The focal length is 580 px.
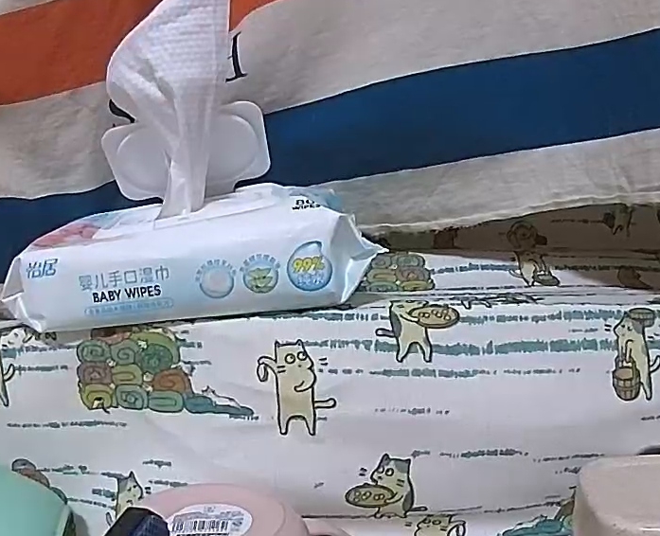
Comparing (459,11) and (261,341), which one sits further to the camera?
(459,11)

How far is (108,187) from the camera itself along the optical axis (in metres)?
0.398

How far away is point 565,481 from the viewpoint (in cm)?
31.4

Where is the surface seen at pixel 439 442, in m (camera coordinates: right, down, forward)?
(0.060, 0.096, 0.307)

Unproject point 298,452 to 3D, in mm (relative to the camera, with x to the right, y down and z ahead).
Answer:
(-19, 101, 311)

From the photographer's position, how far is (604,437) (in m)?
0.304

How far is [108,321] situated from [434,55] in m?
0.259

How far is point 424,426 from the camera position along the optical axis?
30.8 cm

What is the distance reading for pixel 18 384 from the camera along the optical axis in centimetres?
32.5

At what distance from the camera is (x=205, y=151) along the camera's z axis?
1.119 feet

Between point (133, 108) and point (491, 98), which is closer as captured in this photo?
point (133, 108)

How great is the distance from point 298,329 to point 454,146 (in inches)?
6.43

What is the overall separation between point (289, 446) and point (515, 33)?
0.963 ft

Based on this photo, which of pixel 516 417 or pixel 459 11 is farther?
pixel 459 11

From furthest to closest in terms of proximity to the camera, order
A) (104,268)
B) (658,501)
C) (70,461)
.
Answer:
(70,461), (104,268), (658,501)

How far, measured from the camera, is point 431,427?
1.009 ft

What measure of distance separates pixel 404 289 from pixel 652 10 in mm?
253

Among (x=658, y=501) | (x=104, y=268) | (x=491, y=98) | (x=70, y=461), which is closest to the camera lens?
(x=658, y=501)

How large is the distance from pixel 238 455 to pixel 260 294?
92mm

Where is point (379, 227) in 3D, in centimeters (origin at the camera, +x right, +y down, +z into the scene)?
(3.5, -2.9, 42.0)

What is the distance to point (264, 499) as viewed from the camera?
0.220 m

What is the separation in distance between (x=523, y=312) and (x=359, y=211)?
0.148 m

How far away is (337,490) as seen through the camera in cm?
30.9
